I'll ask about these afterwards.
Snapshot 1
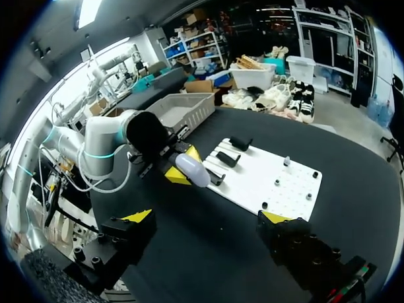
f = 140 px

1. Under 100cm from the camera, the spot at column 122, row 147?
Yes
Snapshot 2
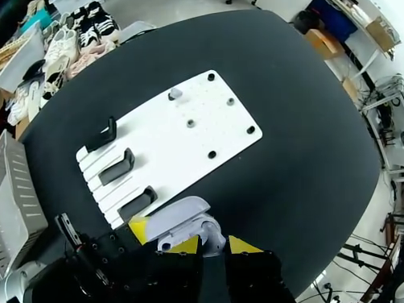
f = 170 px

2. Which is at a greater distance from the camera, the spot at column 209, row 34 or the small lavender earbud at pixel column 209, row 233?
The spot at column 209, row 34
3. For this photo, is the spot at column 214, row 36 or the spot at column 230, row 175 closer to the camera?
The spot at column 230, row 175
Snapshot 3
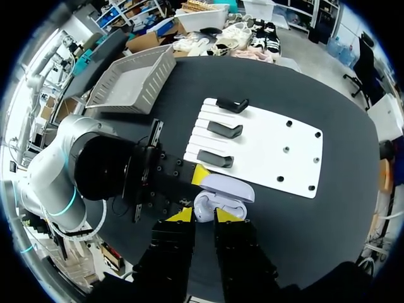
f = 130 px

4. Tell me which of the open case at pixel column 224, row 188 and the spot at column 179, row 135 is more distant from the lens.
The spot at column 179, row 135
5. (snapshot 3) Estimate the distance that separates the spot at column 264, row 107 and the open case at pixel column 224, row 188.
About 25.1cm
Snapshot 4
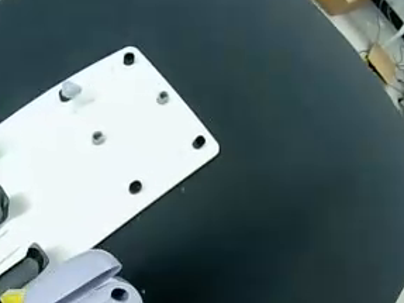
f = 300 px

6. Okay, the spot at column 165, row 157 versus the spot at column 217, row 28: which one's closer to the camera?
The spot at column 165, row 157
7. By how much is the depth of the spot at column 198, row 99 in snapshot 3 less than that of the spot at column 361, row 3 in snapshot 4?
162.3cm
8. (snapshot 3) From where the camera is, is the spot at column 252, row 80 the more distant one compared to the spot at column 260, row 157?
Yes
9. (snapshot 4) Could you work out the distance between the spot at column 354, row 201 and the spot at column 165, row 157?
About 26.5cm
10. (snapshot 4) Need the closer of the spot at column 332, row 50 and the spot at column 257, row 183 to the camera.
The spot at column 257, row 183
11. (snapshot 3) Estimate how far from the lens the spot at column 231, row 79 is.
About 30.3cm
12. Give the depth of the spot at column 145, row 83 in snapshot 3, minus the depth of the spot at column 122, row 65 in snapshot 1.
-124.1cm
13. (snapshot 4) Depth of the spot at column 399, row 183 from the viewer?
About 42.1cm
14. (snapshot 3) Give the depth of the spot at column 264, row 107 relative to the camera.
About 27.0cm
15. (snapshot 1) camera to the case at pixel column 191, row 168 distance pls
About 18.6cm
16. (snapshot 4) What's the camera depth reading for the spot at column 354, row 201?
About 37.0cm
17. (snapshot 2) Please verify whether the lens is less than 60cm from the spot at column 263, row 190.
Yes
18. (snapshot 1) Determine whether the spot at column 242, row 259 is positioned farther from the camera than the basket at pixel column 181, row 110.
No
